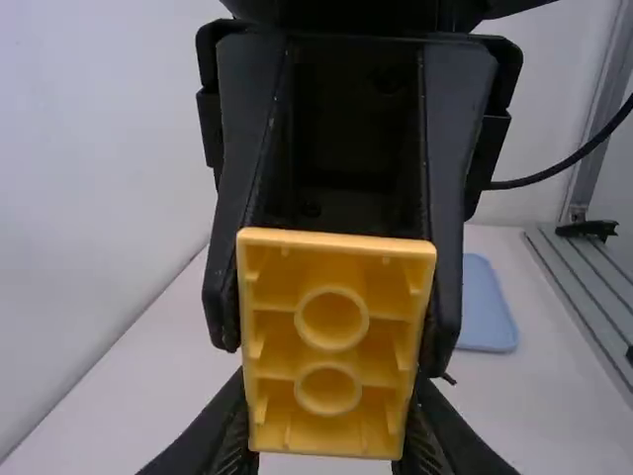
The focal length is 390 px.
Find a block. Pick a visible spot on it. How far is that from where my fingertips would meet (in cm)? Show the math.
Where the fingertips would meet: pixel (326, 381), depth ~ 9.5 cm
Block: pixel (331, 346), depth ~ 7.1 cm
Ahead = object depth - fingertip depth = 7.1 - 9.5 = -2.4 cm
Right of the fingertips ~ 0.1 cm
Down from the fingertips ~ -1.5 cm
Total distance = sqrt(ahead**2 + right**2 + down**2) = sqrt((-2.4)**2 + 0.1**2 + (-1.5)**2) = 2.8 cm
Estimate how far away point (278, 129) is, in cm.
9.5
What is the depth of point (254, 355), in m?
0.073
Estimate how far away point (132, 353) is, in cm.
53.9
